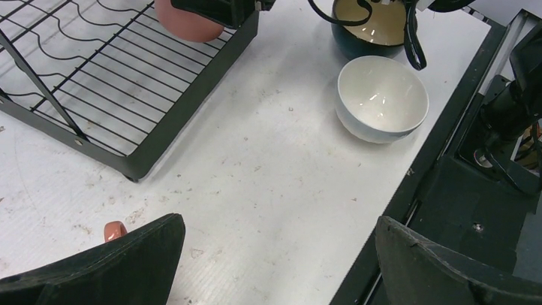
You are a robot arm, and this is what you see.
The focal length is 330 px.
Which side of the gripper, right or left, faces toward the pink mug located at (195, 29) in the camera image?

left

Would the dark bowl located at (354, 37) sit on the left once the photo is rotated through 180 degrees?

yes

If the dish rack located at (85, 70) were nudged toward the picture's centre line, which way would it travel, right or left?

right

